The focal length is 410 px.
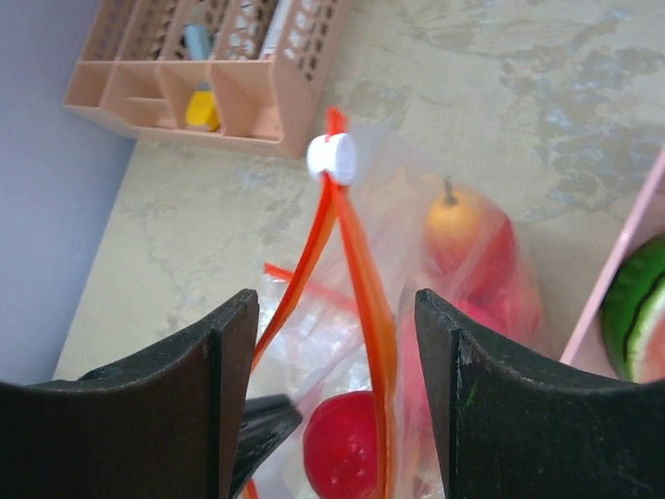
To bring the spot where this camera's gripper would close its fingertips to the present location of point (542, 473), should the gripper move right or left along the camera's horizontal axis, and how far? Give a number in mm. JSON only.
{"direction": "right", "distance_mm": 32}

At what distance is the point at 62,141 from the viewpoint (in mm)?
541

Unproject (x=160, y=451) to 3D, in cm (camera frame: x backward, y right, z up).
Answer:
(-6.8, -3.0, -3.3)

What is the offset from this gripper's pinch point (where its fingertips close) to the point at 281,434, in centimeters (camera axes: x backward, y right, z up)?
(-2.6, -2.4, -6.2)

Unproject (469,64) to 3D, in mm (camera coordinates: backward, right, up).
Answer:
(-396, 127, 186)

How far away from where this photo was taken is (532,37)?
1.230ft

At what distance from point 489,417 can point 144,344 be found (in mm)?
506

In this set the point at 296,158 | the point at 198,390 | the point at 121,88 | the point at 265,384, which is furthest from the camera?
the point at 121,88

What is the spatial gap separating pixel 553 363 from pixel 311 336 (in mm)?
337

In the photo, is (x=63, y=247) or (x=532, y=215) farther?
(x=63, y=247)

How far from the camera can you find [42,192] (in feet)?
1.746

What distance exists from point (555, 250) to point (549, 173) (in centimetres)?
6.7

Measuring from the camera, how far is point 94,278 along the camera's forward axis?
56.5cm

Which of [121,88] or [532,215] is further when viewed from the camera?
[121,88]

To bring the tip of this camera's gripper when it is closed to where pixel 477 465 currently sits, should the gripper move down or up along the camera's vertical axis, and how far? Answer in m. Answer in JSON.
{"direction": "down", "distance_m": 0.027}

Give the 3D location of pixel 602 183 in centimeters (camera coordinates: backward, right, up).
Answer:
(-32.6, 21.2, 5.8)

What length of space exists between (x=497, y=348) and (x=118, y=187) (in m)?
0.656

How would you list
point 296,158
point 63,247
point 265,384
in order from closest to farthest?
point 265,384 → point 296,158 → point 63,247

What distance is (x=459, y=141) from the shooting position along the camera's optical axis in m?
0.383

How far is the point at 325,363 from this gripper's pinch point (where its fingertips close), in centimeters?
26.0

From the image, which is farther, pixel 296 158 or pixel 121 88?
pixel 121 88

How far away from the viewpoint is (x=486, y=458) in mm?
77

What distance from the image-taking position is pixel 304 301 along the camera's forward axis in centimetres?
41.6

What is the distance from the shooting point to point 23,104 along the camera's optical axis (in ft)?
1.626

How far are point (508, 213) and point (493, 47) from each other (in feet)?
0.552

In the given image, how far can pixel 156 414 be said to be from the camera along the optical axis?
6.6 centimetres

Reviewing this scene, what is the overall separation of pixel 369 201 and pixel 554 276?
0.583 feet
